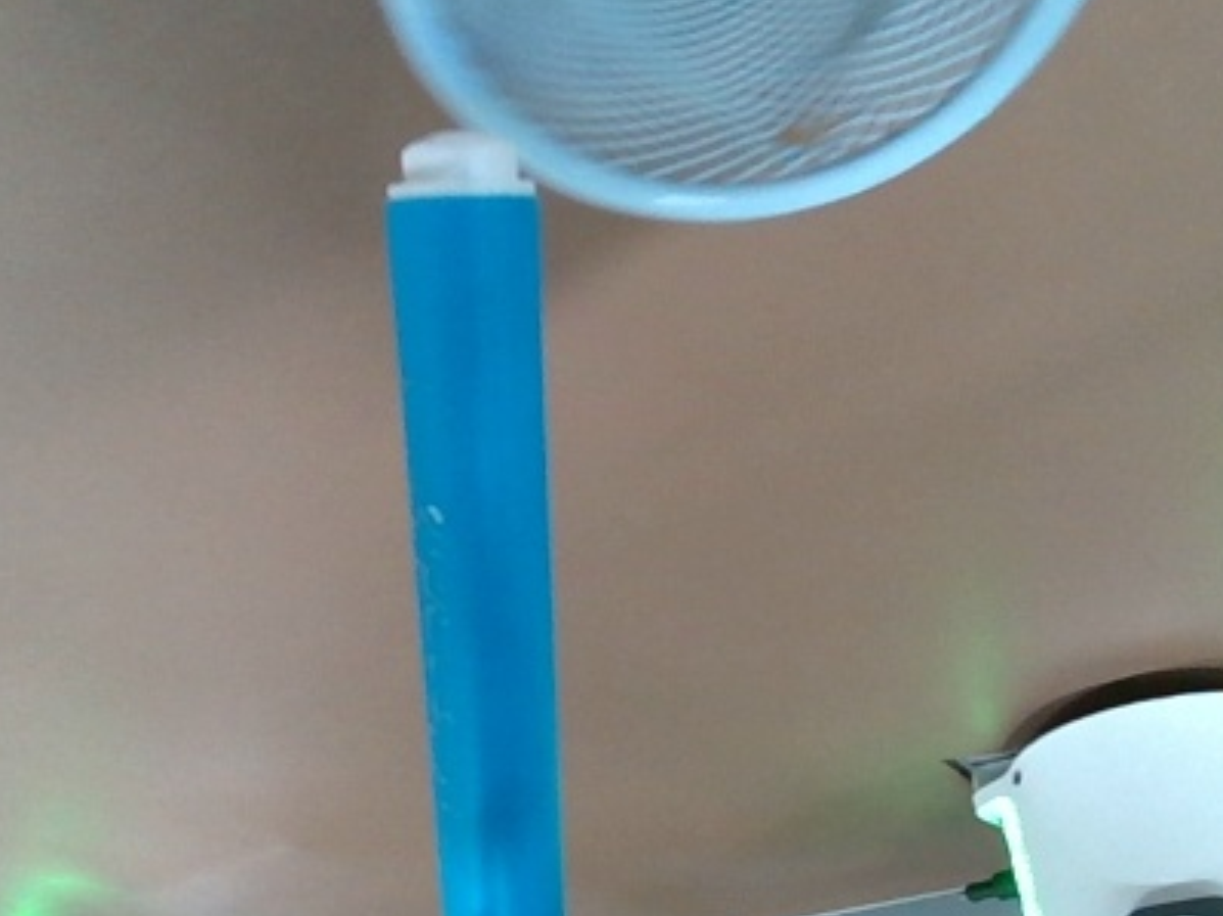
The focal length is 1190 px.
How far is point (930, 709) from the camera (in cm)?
54.0
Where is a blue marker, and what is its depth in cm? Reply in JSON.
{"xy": [461, 206], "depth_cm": 11.1}
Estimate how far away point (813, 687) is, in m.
0.521
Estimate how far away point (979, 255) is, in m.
0.311
